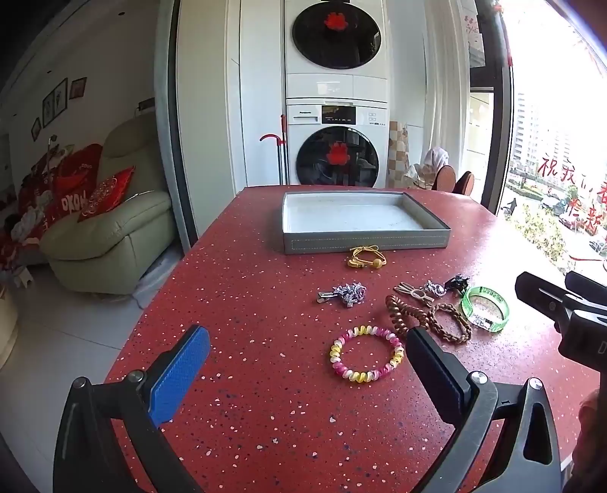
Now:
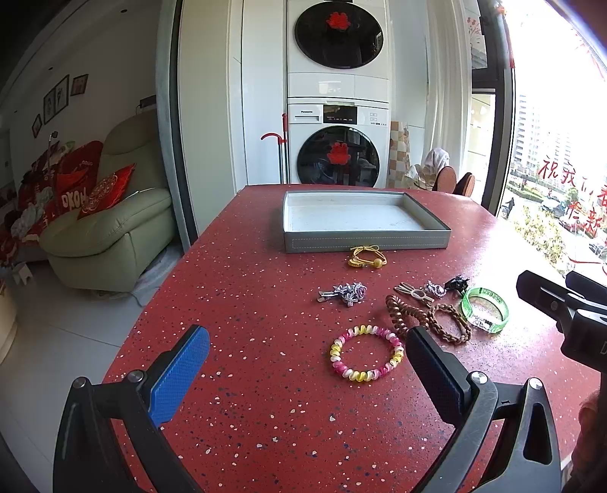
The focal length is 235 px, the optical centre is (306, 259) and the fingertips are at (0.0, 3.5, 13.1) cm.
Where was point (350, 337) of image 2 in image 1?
[350, 337]
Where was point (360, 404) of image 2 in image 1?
[361, 405]
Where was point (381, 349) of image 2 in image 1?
[381, 350]
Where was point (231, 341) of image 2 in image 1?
[231, 343]
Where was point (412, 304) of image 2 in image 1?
[412, 304]
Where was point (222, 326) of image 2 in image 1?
[221, 328]
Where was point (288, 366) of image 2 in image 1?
[287, 367]
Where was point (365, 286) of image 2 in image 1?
[364, 286]
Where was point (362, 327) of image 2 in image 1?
[362, 328]
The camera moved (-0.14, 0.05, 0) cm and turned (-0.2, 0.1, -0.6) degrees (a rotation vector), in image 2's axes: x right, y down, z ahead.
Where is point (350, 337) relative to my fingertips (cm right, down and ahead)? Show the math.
Match in image 1: (350, 337)
Lens distortion: small
With the camera's turn undone = (350, 337) rotated by (0.2, -0.1, 0.6) degrees = (349, 337)
Disparity in x = 349 - 350 = -1 px, too small to triangulate
Estimated depth ≈ 22.4 cm
Right of the camera ≈ 4.5 cm
Down from the camera ≈ 7.8 cm
Offset = (right, down, depth) - fingertips = (4.5, 7.8, 22.4) - (0.0, 3.5, 13.1) = (4.5, 4.3, 9.3) cm
Between the fingers? no
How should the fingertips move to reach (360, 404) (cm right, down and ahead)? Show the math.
Match in image 1: (361, 405)
Lens distortion: too large to triangulate
Estimated depth ≈ 16.3 cm
Right of the camera ≈ 4.5 cm
Down from the camera ≈ 12.0 cm
Offset = (right, down, depth) - fingertips = (4.5, 12.0, 16.3) - (0.0, 3.5, 13.1) = (4.5, 8.5, 3.2) cm
Between the fingers? no
